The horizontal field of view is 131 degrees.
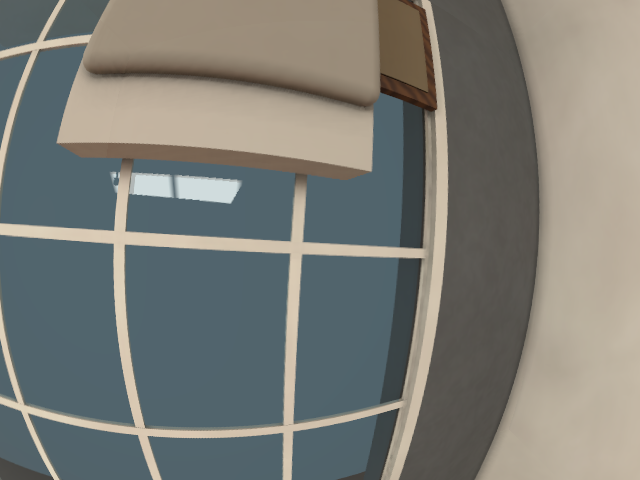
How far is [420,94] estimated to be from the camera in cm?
42.6

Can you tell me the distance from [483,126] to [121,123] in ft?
2.141

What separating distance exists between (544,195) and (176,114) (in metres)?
0.861

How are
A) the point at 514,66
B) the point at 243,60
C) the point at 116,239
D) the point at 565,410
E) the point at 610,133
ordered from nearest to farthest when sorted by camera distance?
1. the point at 243,60
2. the point at 116,239
3. the point at 610,133
4. the point at 565,410
5. the point at 514,66

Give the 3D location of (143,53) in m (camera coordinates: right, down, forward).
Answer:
(-0.178, -0.188, 0.198)

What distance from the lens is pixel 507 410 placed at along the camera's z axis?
62.0 cm

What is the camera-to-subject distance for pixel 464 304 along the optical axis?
499 mm

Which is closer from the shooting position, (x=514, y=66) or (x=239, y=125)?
(x=239, y=125)

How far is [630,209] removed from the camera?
35.7 cm

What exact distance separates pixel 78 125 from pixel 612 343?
3.418ft

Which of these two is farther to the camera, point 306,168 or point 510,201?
point 510,201

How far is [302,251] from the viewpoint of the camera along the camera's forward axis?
38.4 centimetres

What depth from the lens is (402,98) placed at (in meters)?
0.425

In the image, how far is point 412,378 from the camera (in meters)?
0.471

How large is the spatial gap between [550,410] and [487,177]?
674mm

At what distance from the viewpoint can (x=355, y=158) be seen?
31.7cm

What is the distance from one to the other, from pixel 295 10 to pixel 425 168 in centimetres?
35.3

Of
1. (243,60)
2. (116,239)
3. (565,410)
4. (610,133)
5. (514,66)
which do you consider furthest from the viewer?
(514,66)

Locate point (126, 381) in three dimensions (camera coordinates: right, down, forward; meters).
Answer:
(-0.275, 0.201, 0.295)

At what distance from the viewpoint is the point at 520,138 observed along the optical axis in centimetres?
57.9

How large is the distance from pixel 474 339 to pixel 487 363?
4.53 inches

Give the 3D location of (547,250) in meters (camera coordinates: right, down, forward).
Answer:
(0.629, 0.029, 0.593)
